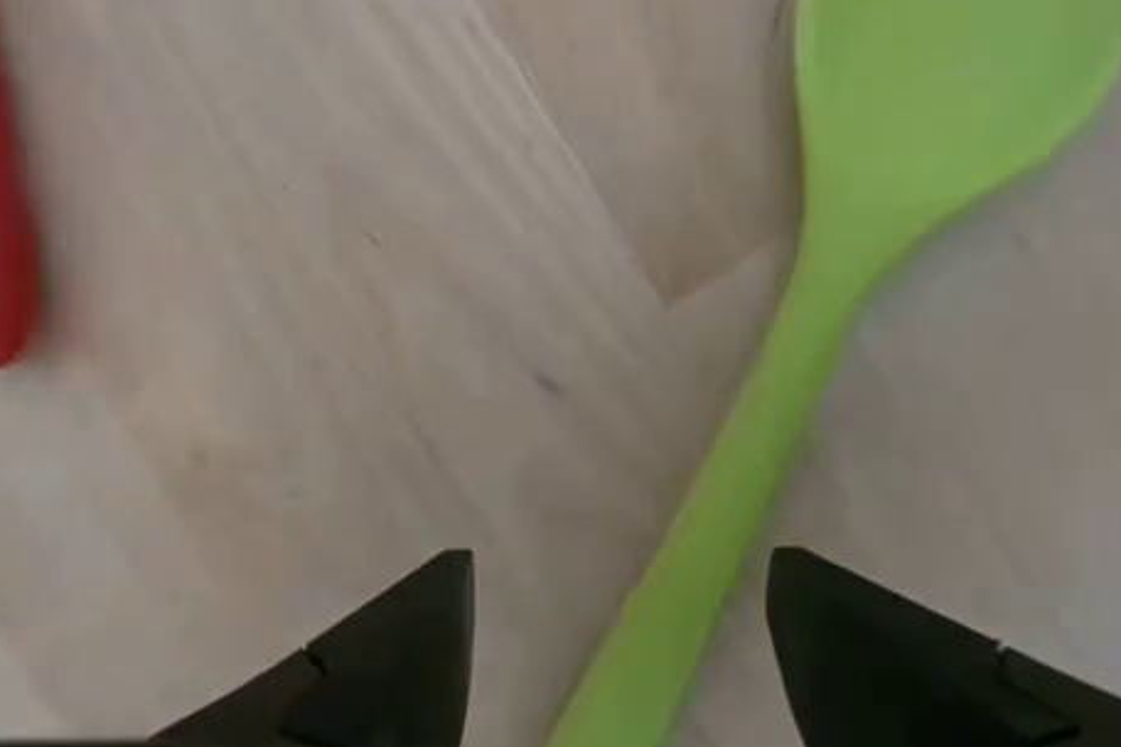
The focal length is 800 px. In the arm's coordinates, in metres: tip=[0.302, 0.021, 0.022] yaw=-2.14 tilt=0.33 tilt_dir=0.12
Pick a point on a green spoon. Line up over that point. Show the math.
Green spoon: pixel (785, 367)
Where the gripper would land: (636, 544)
Offset right in the picture ≈ 0.022 m
Offset up in the picture ≈ 0.030 m
Picture right, in the arm's axes = (cos(yaw), sin(yaw)) = (cos(-2.14), sin(-2.14)) = (-0.539, -0.842)
Picture up, in the arm's axes = (-sin(yaw), cos(yaw)) = (0.842, -0.539)
Move = offset right · picture right + offset up · picture up = 0.022 · (-0.539, -0.842) + 0.030 · (0.842, -0.539) = (0.013, -0.035) m
New position = tip + move = (0.302, 0.021) + (0.013, -0.035) = (0.315, -0.014) m
Distance to move = √(0.013² + (-0.035)²) = 0.037 m
Already lined up (within 0.02 m)? 0.037 ≥ 0.02, so no
